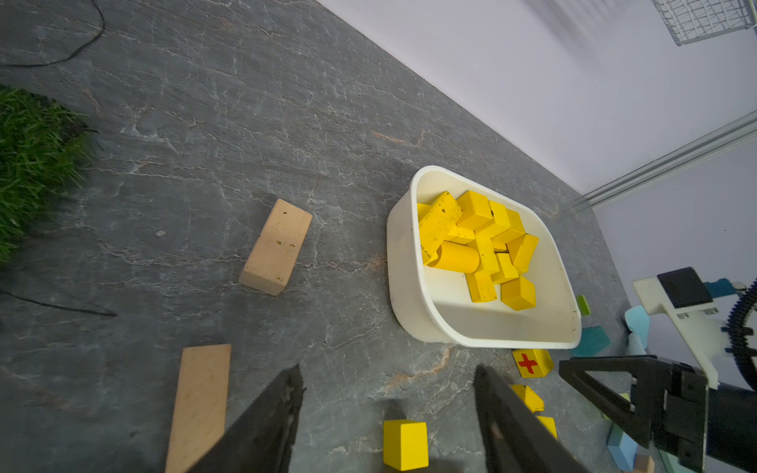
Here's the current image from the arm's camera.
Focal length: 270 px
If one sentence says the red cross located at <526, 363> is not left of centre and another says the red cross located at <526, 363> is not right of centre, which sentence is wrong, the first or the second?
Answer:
the second
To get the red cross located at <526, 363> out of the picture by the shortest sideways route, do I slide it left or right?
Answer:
right
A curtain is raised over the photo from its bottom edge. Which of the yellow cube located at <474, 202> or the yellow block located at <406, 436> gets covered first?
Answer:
the yellow block
